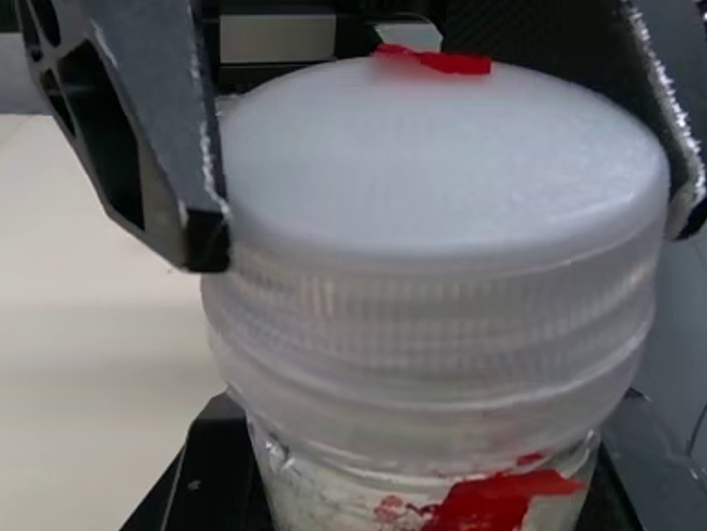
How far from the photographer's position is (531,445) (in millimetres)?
53

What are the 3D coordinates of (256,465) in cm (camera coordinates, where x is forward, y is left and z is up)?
(6.5, 0.9, -1.8)

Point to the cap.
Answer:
(437,177)

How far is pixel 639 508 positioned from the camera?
0.060m

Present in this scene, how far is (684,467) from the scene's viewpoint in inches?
2.50

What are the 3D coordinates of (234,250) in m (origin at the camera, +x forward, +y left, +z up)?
(0.052, 0.009, 0.001)

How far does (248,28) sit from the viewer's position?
0.107 m

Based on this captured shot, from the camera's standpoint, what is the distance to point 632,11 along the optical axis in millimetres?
63

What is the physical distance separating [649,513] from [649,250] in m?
0.023

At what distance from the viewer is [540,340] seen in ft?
0.162

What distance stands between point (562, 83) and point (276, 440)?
0.121 ft

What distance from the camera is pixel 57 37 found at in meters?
0.067

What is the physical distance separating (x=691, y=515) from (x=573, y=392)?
1.8cm

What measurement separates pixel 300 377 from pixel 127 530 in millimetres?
24

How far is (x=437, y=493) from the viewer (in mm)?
53
